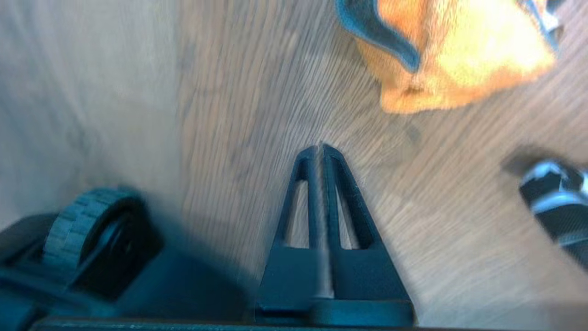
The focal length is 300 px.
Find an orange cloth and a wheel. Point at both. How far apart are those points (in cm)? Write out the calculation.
Orange cloth: pixel (478, 40), depth: about 16.2 cm
Wheel: pixel (101, 205), depth: about 39.7 cm
Difference across the image: about 38.3 cm
Depth difference = 39.7 - 16.2 = 23.5 cm
Total distance = sqrt(difference across the image^2 + depth difference^2) = sqrt(38.3^2 + 23.5^2) = 44.9 cm
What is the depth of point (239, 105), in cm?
31.3
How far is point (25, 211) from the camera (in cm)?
61.5
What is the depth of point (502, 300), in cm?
39.8
